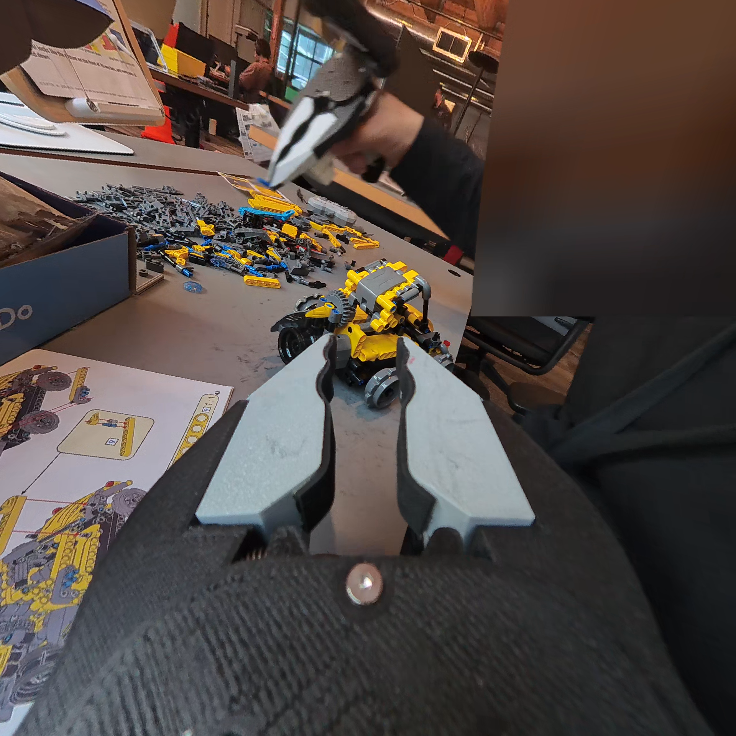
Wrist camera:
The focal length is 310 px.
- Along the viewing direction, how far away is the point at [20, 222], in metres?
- It's roughly 0.181 metres from the lens.
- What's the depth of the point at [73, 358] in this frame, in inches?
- I'd estimate 7.4 inches.
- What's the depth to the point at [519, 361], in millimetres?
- 1332 millimetres.
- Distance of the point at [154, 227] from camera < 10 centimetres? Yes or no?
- No
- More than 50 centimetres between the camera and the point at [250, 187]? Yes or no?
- Yes
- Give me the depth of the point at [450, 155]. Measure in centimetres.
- 37.3 centimetres or so.
